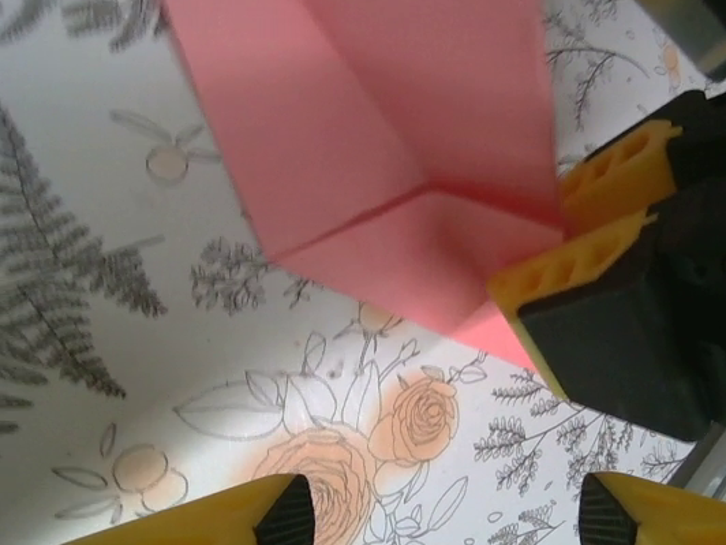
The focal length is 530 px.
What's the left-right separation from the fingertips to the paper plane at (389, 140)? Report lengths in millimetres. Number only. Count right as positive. -16
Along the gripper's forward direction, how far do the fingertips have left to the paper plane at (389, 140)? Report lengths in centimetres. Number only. 8.9
